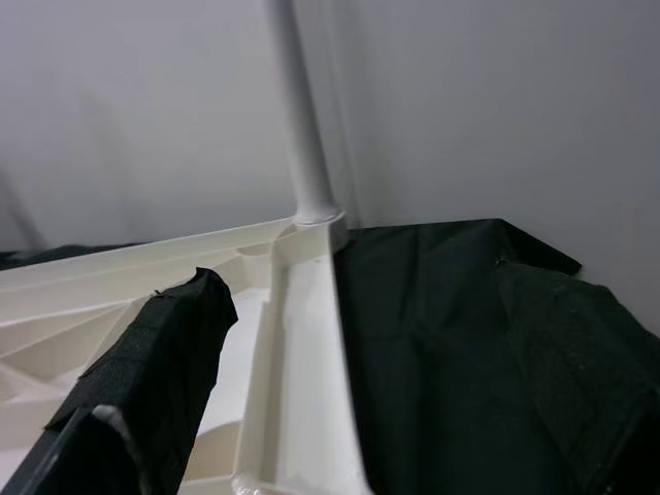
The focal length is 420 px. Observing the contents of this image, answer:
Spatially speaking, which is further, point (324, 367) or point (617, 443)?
point (324, 367)

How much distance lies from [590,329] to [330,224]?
1.182ft

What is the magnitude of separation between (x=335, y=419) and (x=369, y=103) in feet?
0.991

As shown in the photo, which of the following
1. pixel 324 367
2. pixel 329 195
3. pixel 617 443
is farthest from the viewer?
pixel 329 195

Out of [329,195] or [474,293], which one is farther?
[329,195]

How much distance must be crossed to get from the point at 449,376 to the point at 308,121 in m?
0.296

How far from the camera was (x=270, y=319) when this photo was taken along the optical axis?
28.8 centimetres

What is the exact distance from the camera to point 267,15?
1.319ft

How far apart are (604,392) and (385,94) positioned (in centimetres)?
37.5

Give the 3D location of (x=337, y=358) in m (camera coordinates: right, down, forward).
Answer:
(0.000, 0.067, 0.244)

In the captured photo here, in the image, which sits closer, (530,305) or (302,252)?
(530,305)

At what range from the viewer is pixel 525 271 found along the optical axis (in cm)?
9.1

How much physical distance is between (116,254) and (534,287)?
42.8 centimetres

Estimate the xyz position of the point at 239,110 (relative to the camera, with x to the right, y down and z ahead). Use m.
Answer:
(-0.107, -0.147, 0.455)

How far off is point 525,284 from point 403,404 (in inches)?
6.24

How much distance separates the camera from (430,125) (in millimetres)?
399

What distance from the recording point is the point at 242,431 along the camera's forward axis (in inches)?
7.86

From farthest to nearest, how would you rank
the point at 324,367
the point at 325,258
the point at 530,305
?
the point at 325,258
the point at 324,367
the point at 530,305

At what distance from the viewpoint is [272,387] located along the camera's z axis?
0.231 metres

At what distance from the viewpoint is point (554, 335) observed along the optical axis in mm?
76

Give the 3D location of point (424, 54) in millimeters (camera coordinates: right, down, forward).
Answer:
(79, -172, 376)

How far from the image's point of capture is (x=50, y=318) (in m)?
0.355

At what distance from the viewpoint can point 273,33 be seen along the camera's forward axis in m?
0.407
